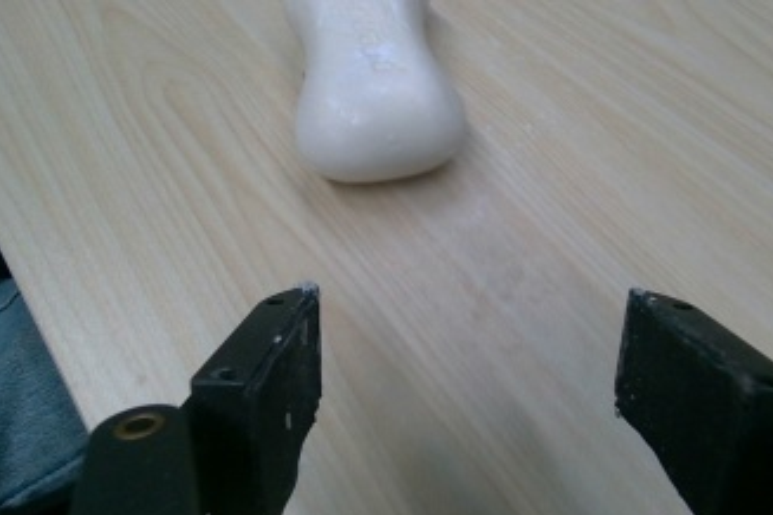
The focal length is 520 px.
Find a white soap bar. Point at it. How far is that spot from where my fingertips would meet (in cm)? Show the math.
Where the fingertips would meet: pixel (460, 313), depth ≈ 11.2 cm
White soap bar: pixel (381, 116), depth ≈ 13.9 cm
Ahead = object depth - fingertip depth = 13.9 - 11.2 = 2.7 cm
Right of the fingertips ≈ -1.9 cm
Down from the fingertips ≈ -5.2 cm
Total distance = √(ahead² + right² + down²) = √(2.7² + (-1.9)² + (-5.2)²) = 6.2 cm
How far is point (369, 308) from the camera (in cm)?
14.8
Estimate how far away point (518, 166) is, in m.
0.169
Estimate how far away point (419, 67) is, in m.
0.145
